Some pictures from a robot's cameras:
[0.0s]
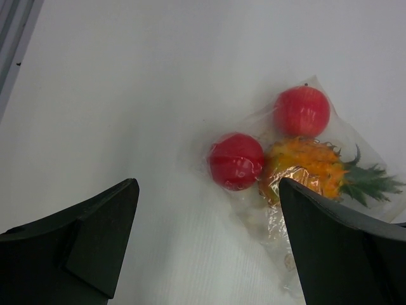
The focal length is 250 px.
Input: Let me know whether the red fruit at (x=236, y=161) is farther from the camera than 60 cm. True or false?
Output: false
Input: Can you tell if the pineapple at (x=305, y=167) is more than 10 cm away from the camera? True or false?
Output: true
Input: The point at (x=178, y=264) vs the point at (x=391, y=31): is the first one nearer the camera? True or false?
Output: true
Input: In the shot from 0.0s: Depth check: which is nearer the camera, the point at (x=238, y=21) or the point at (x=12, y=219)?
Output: The point at (x=12, y=219).
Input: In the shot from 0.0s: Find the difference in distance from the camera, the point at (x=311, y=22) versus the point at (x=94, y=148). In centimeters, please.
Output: Around 11.1 cm deeper.
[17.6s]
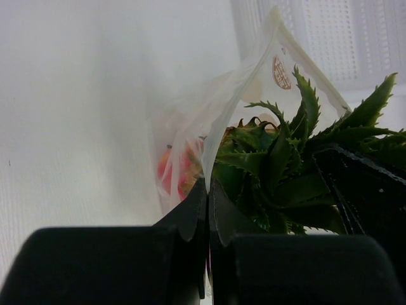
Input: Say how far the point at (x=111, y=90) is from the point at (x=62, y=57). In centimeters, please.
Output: The distance is about 7.1 cm.
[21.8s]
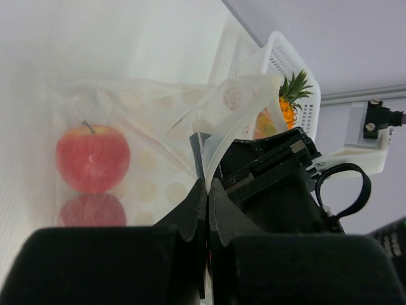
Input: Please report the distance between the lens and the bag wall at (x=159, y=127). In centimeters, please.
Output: About 39.6 cm.
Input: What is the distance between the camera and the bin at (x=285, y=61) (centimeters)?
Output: Approximately 55.2 cm.
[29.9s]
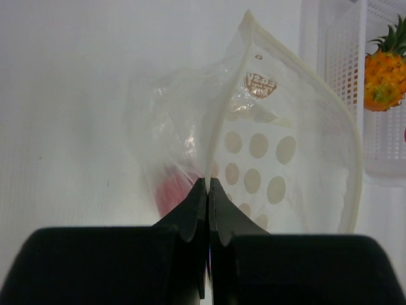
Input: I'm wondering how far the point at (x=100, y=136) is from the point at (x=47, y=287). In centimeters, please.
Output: It comes to 32.8 cm.
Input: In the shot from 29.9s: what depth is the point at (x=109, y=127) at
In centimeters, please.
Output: About 33.7 cm from the camera.
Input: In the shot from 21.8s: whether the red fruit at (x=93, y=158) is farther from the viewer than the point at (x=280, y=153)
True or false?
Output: true
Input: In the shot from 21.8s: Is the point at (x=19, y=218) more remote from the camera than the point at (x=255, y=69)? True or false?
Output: false
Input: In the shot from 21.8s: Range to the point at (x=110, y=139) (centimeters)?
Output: About 34.6 cm.
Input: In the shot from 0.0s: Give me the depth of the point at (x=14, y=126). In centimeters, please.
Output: 32.6 cm or so.
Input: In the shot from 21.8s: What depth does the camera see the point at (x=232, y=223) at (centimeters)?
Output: Maybe 8.1 cm.
